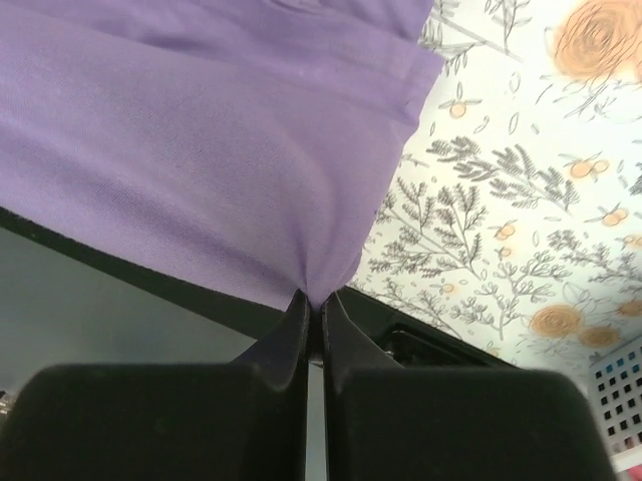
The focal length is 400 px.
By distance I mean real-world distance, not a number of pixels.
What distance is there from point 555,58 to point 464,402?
24.6 cm

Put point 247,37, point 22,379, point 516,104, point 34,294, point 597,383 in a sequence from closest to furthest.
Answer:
point 247,37
point 516,104
point 597,383
point 34,294
point 22,379

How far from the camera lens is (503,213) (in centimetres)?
27.7

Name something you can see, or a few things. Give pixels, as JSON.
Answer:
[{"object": "cloth", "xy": [200, 150]}]

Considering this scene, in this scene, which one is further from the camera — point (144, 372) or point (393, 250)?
point (393, 250)

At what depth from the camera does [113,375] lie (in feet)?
0.11

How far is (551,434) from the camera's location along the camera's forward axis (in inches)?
1.21

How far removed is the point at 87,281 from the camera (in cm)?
40.3

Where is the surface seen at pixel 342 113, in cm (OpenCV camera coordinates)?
(1.1, -6.9, 20.6)

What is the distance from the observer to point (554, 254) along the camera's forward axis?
11.39 inches

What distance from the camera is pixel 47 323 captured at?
464 mm

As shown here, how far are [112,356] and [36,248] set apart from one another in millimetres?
168

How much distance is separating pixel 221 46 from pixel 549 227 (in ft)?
0.80

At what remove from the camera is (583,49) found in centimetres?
21.0

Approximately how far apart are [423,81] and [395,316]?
0.21 metres

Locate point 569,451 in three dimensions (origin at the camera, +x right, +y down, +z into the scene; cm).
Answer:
(1.9, 1.6, 3.0)

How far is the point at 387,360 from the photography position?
8.5 centimetres

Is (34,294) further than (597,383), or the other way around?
(34,294)
